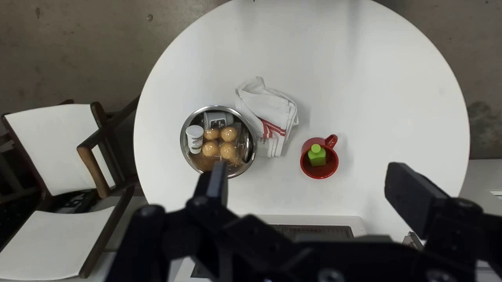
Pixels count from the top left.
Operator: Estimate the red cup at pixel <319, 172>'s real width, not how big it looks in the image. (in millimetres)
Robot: 93
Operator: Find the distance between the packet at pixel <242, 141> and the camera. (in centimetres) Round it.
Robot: 74
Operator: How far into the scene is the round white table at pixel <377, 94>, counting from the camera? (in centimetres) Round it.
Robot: 72
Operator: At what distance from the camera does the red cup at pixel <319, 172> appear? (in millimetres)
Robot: 736
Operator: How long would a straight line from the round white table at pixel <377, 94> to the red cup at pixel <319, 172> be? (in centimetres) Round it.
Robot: 24
